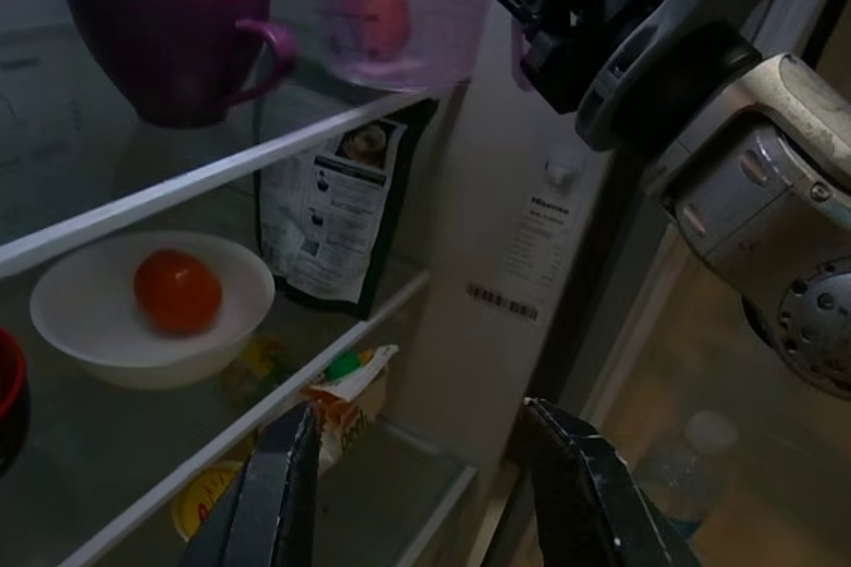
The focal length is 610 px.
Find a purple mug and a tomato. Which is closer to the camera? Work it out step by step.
Purple mug: at (188, 66), depth ≈ 29.3 cm
Tomato: at (177, 291), depth ≈ 42.9 cm
Compare the depths: 29.3 < 42.9
Closer: purple mug
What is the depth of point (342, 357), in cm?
48.1
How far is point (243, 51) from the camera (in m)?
0.300
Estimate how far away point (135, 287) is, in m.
0.430
